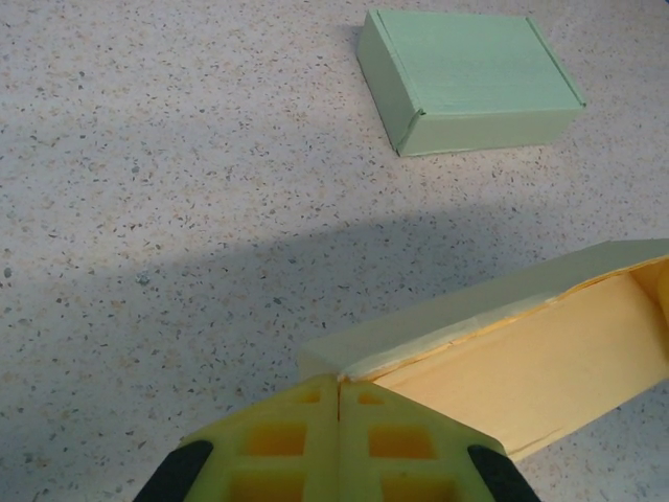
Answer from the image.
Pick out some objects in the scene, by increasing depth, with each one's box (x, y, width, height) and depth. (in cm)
- open cardboard box: [298, 239, 371, 221], 13.3 cm
- green box: [357, 9, 228, 147], 28.1 cm

